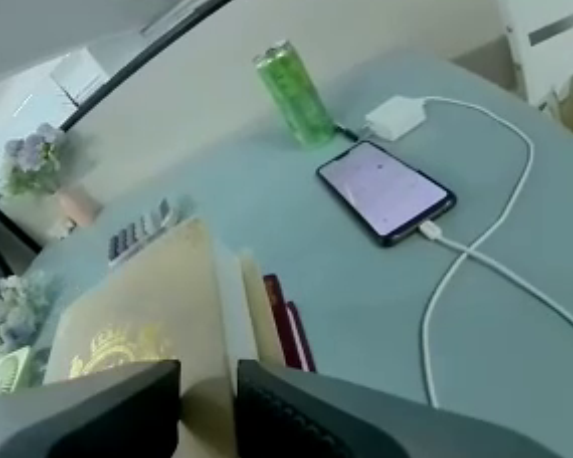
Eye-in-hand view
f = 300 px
Q: Check whether the camera can see a green can. Reply YES or NO.
A: YES
